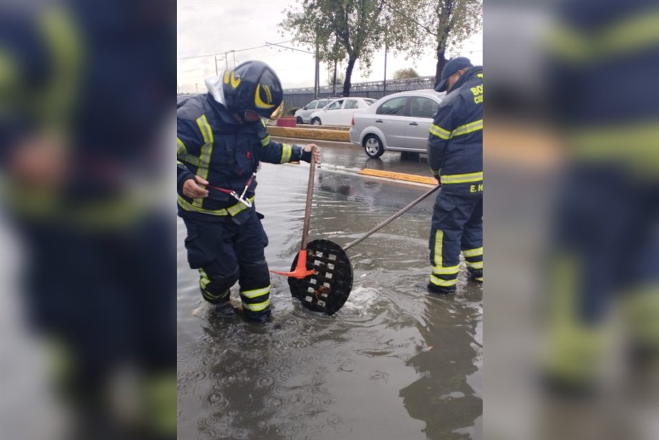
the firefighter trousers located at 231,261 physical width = 0.53 meters
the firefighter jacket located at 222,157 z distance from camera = 4.47 meters
